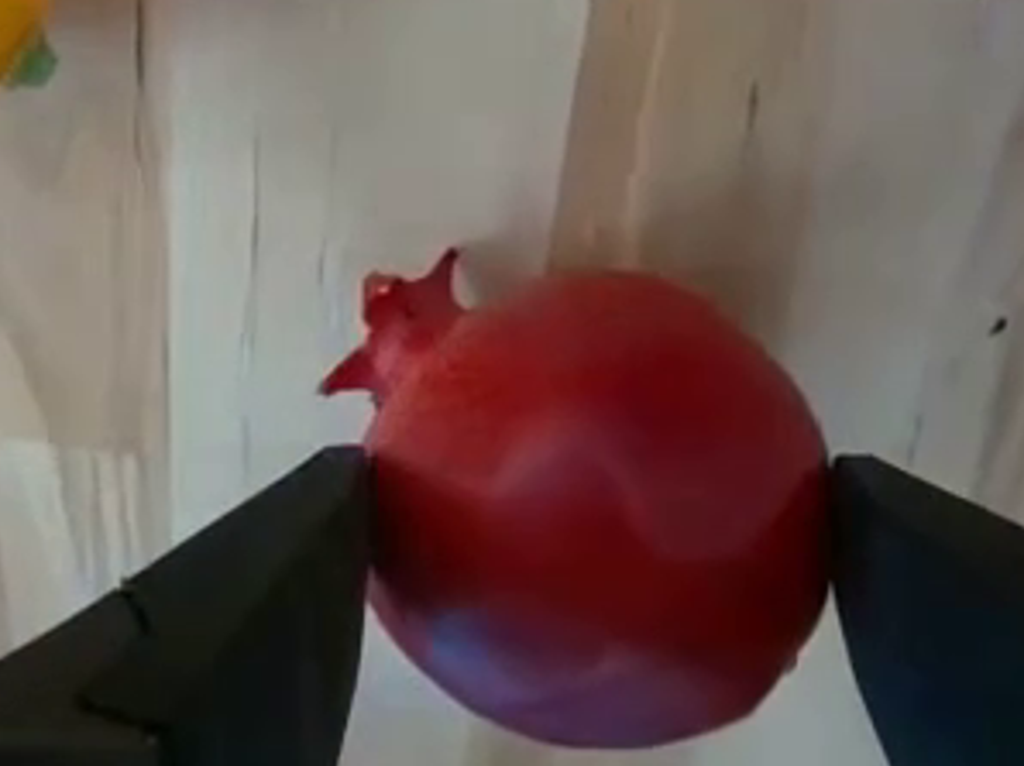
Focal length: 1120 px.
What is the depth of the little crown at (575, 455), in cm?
10.4
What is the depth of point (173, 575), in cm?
7.7
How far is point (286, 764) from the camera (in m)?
0.08
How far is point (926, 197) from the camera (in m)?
0.12
